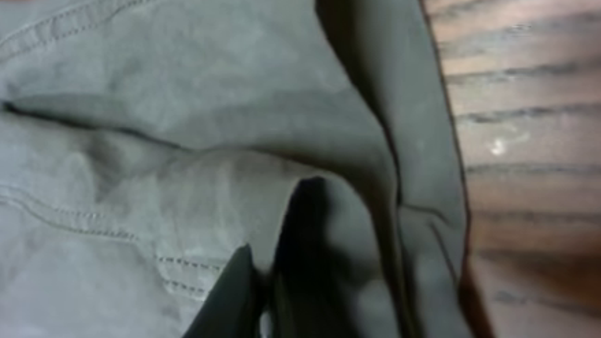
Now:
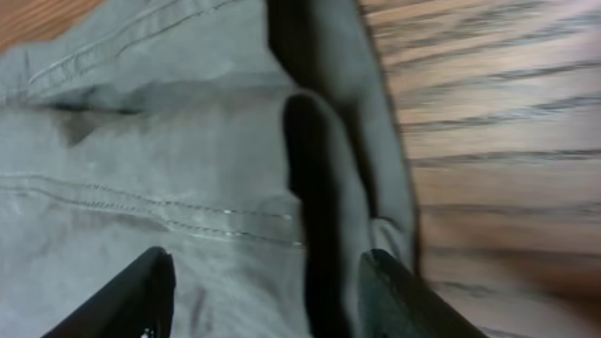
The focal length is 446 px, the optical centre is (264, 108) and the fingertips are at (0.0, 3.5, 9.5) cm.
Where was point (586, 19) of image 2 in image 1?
out of view
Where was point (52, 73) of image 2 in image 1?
[24, 36]
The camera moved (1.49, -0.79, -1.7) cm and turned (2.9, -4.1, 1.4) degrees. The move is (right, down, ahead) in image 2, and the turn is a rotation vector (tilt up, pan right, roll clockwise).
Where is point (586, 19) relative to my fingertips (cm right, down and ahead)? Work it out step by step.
Match in image 1: out of view, so can't triangulate
Depth by eye ≈ 8.8 cm
Right of the camera = (x − centre x) × depth / focal length = (586 − 264) × 8.8 / 446 = 6.4 cm
Down from the camera = (y − centre y) × depth / focal length = (19 − 108) × 8.8 / 446 = -1.8 cm
From the fingertips = (right, down, depth) − fingertips = (6.4, -1.8, 8.8) − (0.0, 3.5, 9.5) = (6.4, -5.3, -0.7) cm
Between the fingers? no
